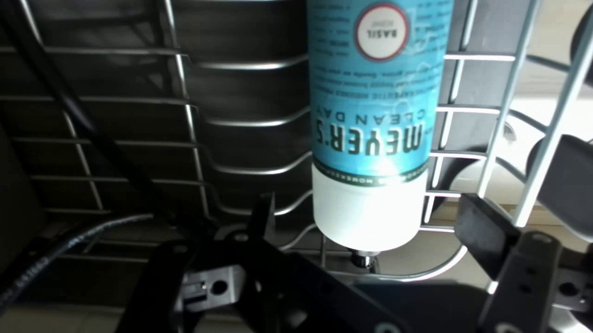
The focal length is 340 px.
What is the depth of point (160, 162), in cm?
24.5
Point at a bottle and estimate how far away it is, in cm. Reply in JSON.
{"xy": [377, 40], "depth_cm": 12.8}
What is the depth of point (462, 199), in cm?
15.5
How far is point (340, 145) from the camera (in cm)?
15.6
